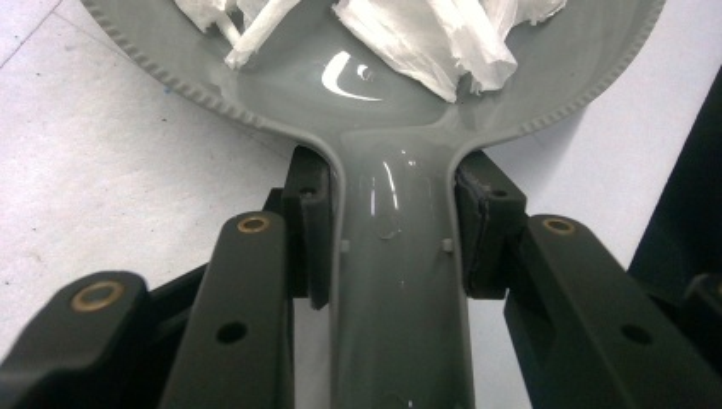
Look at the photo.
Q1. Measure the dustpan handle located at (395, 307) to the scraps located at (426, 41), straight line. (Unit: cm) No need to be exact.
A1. That's roughly 7 cm.

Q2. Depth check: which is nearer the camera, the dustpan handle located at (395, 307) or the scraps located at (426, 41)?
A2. Should be the dustpan handle.

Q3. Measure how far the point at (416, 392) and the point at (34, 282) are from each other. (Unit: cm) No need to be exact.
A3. 10 cm

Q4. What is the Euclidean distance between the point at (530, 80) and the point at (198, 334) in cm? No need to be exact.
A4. Just about 10 cm.

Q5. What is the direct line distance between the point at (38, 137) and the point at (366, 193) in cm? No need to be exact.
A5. Looks like 10 cm.

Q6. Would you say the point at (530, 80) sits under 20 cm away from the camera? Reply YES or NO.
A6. YES

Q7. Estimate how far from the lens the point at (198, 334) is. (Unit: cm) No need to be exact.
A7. 5 cm.

